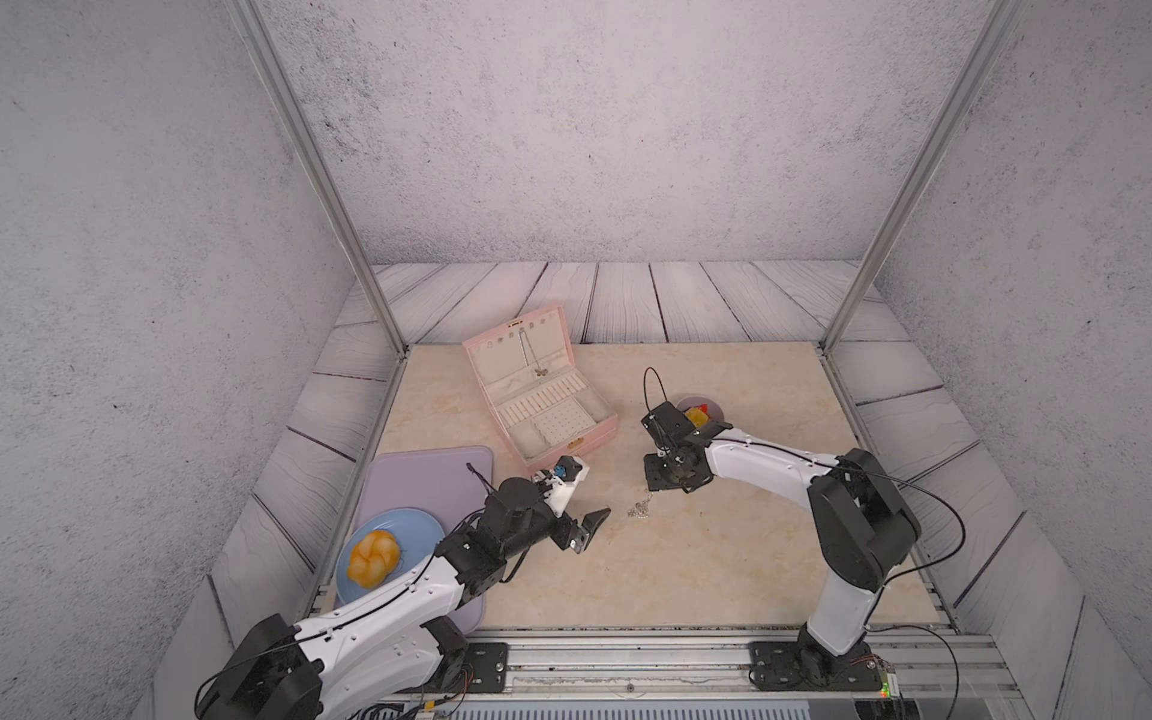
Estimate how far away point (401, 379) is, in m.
1.174
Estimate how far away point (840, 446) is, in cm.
103.9
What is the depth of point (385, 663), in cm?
55.8
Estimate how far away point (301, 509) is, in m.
0.852
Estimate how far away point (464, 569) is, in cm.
58.8
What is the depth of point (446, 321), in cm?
121.5
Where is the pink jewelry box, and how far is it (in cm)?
(542, 408), 101.8 cm
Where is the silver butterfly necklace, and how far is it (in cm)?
(522, 333), 97.8 cm
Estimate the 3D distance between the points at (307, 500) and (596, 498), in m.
0.560
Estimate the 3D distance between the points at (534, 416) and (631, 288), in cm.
40.6
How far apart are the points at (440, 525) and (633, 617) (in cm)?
40.0
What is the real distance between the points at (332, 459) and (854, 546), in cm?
94.8
